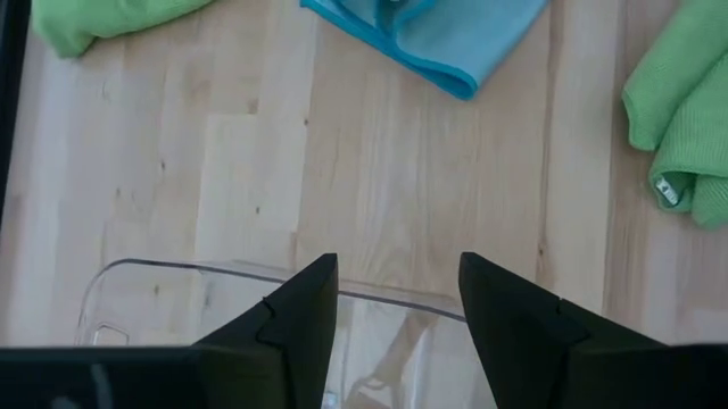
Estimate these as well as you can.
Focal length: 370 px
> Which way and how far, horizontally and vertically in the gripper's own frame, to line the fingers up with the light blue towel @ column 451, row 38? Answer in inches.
2 in right, 3 in up.
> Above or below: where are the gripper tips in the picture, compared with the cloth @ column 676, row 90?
Below.
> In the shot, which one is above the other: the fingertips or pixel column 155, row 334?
The fingertips.
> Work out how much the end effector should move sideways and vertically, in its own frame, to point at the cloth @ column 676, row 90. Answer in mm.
199 mm right, 46 mm up.
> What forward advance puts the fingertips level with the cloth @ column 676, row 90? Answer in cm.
About 16 cm.
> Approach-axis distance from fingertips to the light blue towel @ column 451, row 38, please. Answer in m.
About 0.22 m.
